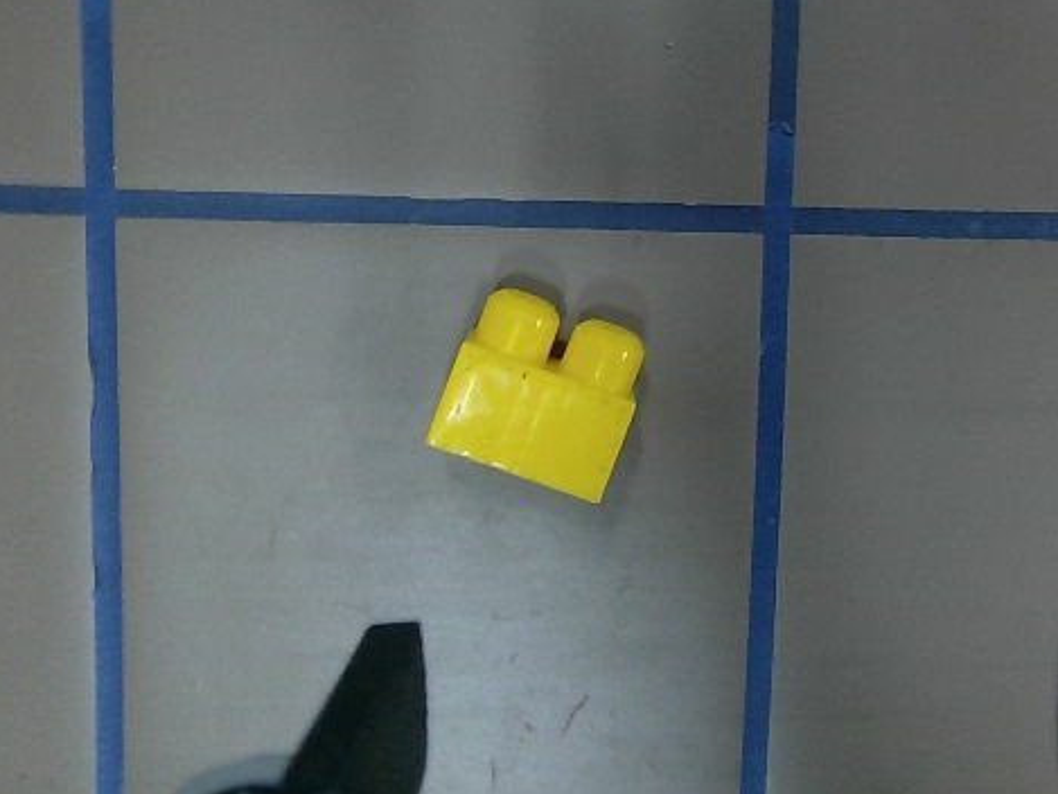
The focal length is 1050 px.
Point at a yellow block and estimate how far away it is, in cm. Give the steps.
Pixel: (524, 411)
Edges: (457, 361), (628, 424)
Size in pixels = sqrt((628 - 457)^2 + (424 - 361)^2) = 182 px
True size ≈ 6.2 cm
Depth = focal length * true size / size in pixels = 1050 * 6.2 / 182 = 35.8 cm
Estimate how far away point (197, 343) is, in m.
0.37
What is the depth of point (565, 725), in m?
0.40
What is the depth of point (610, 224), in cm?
38.0
